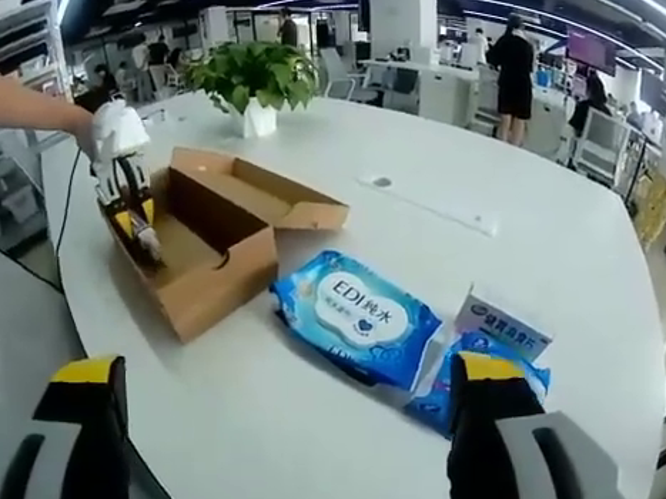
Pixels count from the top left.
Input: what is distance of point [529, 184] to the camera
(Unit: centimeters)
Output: 64.7
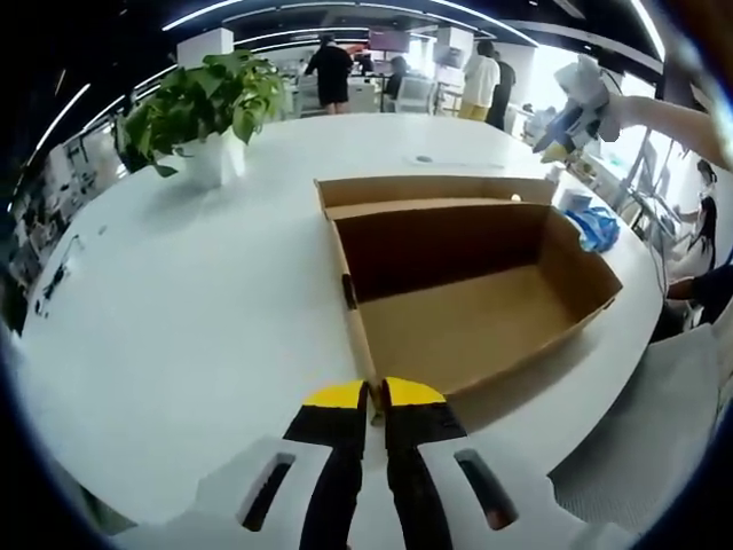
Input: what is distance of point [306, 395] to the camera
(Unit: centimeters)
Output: 18.4
